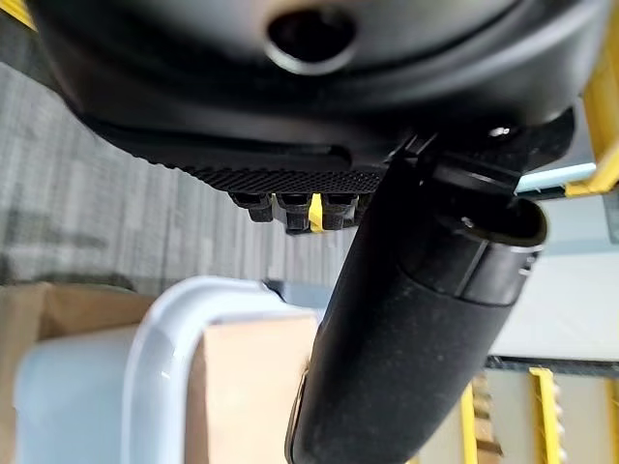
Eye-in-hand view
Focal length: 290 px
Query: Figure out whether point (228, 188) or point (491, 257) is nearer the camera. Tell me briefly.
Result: Point (491, 257) is nearer the lens.
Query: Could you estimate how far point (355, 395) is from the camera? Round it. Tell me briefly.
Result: I'd say 3 inches.
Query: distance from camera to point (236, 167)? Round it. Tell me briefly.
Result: I'd estimate 3 inches.
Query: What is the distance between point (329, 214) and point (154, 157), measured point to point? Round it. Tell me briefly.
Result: 4 inches
